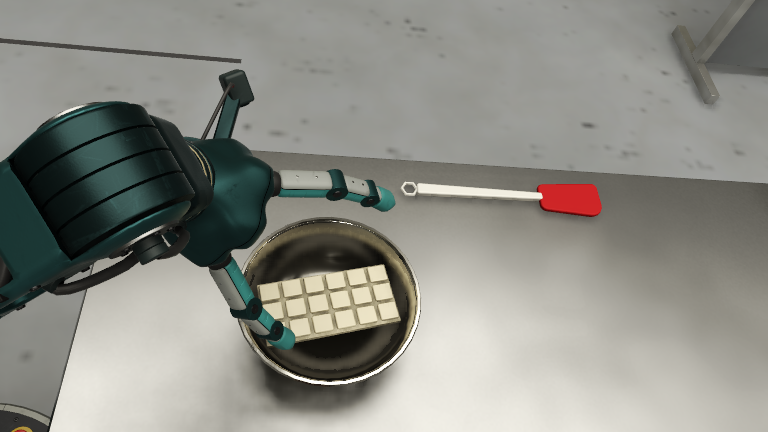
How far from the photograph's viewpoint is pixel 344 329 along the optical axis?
62.7 cm

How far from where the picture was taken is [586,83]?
2.33 meters

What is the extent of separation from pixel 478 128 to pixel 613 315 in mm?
1424

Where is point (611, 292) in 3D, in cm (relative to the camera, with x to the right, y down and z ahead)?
(30.5, 10.2, 76.7)

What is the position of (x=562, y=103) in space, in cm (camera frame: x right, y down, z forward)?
(69.8, -44.0, 224.1)

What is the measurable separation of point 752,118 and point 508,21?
108.3 centimetres

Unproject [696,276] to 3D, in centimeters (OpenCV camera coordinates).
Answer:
(43.8, 8.5, 80.3)

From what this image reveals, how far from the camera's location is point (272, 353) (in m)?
0.62

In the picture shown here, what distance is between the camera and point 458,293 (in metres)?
0.73

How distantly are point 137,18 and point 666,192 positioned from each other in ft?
6.50

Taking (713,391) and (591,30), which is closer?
(713,391)

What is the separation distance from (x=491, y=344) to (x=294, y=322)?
24.6 cm

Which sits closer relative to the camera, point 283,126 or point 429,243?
point 429,243

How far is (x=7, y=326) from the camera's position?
1461 mm

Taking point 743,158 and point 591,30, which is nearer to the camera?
point 743,158

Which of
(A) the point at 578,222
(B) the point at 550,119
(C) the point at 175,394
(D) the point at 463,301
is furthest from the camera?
(B) the point at 550,119

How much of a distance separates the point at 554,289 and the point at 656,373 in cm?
15.7

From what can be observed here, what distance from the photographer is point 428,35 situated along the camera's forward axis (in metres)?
2.35

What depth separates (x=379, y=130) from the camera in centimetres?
201.9

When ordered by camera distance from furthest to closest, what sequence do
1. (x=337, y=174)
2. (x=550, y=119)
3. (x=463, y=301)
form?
(x=550, y=119), (x=463, y=301), (x=337, y=174)

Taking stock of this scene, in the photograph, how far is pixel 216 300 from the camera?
67.7cm

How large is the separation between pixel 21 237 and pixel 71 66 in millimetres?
1997

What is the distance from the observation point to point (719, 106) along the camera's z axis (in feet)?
7.80
